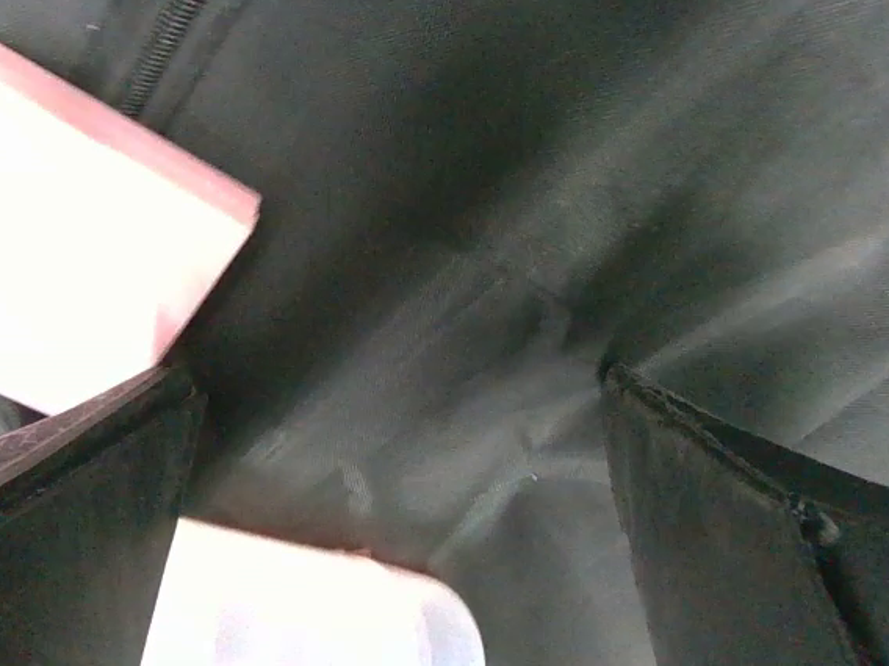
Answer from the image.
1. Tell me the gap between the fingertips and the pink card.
70 mm.
